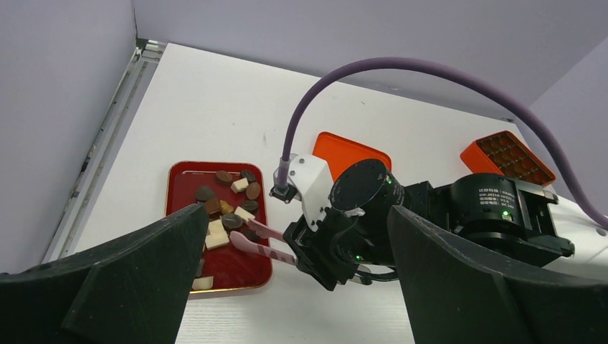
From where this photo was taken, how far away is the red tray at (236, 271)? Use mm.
around 498mm
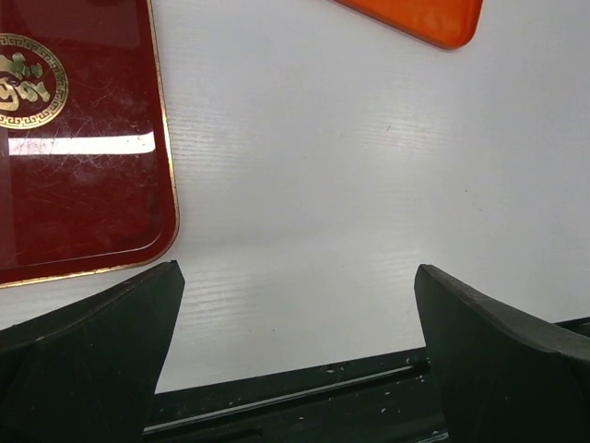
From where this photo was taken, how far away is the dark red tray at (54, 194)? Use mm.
around 255mm
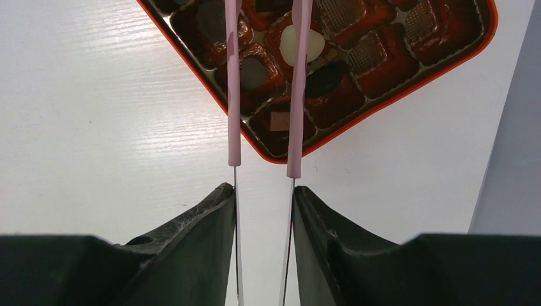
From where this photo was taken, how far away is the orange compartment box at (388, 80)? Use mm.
around 220mm
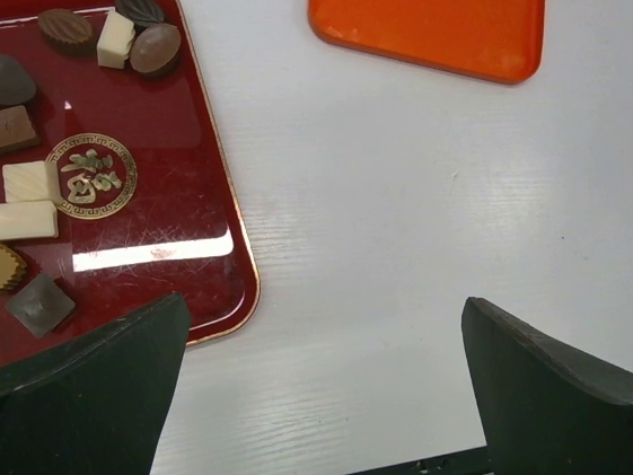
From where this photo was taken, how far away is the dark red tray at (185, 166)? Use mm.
around 324mm
